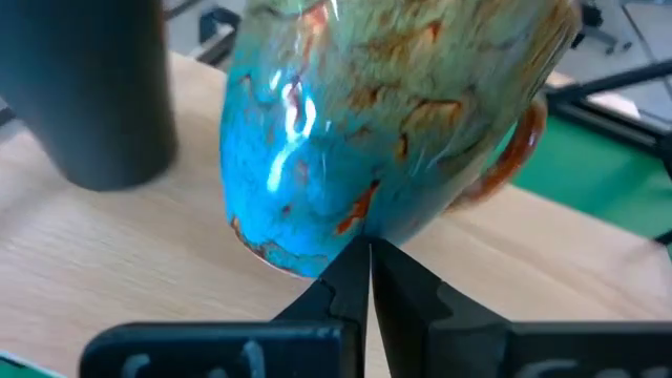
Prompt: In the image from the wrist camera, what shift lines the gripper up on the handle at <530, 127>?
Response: Right: 56 millimeters, up: 37 millimeters.

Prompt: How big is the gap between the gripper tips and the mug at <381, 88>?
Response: 53 millimeters.

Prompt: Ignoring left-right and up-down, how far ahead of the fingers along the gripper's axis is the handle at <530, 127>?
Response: 21 millimeters.

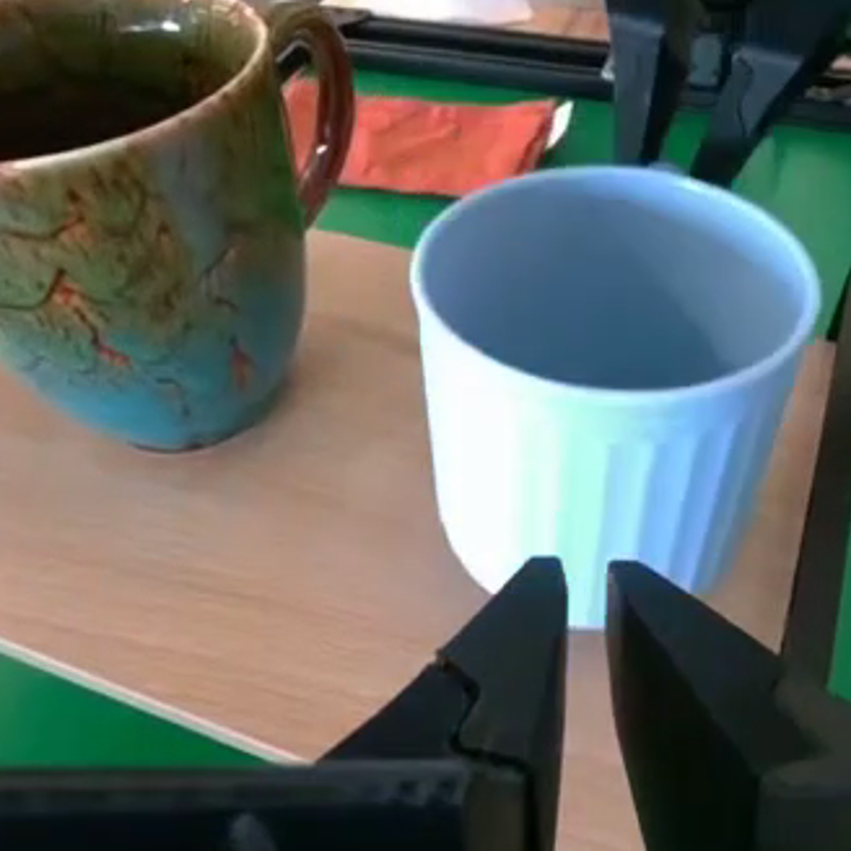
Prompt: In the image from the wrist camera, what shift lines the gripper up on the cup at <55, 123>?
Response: Left: 146 millimeters, up: 62 millimeters.

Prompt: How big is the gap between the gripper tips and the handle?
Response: 224 millimeters.

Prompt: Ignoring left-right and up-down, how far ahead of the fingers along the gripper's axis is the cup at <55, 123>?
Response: 168 millimeters.

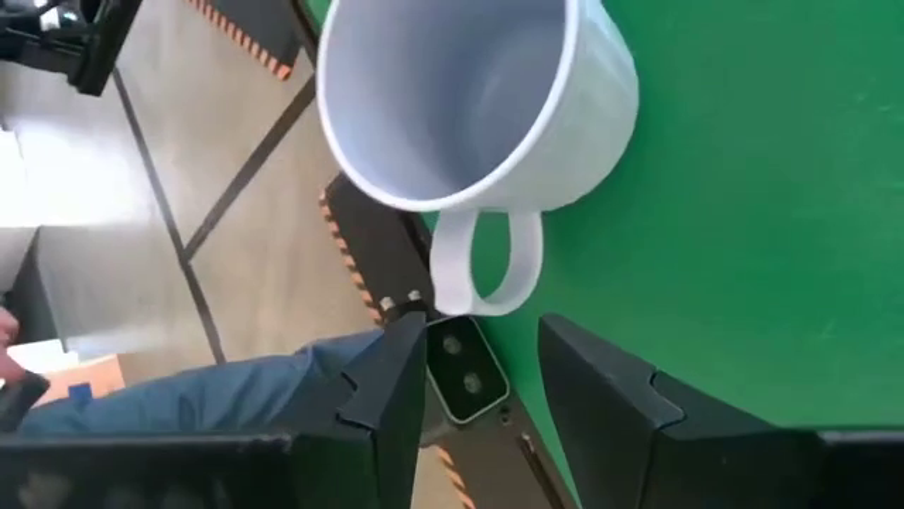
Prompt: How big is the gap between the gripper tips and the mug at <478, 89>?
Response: 128 millimeters.

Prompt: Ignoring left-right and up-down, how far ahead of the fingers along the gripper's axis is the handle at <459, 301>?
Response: 36 millimeters.

